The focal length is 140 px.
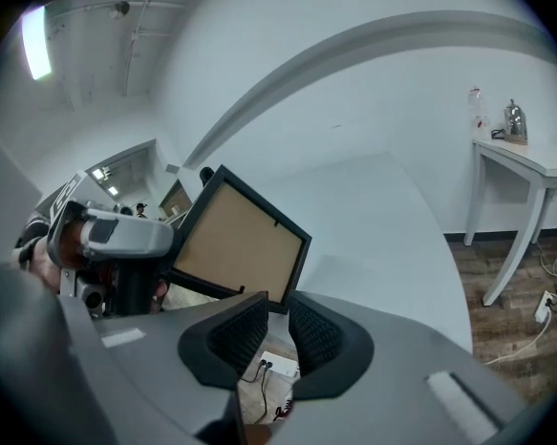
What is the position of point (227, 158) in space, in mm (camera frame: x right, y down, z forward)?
(-578, -734, 1510)

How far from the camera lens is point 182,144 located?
1.73 meters

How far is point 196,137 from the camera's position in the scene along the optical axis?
147.0cm

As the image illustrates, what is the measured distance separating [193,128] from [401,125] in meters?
2.00

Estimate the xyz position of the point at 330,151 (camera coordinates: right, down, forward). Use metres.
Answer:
(0.351, -0.487, 0.888)

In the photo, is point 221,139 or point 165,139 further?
point 165,139

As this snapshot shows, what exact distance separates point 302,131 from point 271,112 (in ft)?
0.98

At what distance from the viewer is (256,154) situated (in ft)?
4.17

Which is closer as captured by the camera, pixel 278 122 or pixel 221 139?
pixel 278 122

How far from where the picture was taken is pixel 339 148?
0.84 meters

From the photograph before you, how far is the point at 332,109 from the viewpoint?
0.73 metres

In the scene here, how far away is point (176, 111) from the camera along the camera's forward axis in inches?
54.86

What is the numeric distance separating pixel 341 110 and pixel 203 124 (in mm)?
1386

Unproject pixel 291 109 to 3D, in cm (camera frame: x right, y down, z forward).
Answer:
(9.2, -80.0, 85.7)

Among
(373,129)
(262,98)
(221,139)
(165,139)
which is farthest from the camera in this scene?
(165,139)

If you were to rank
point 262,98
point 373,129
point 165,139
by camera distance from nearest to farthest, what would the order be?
point 373,129
point 262,98
point 165,139

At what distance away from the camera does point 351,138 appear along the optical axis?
0.77 metres

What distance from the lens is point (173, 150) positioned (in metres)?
2.01

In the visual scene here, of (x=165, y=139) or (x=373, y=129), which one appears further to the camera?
(x=165, y=139)

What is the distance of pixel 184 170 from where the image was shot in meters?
2.24

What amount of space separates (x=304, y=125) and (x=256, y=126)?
1.462 feet

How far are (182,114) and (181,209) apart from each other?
3309 mm

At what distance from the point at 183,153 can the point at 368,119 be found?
2348 mm
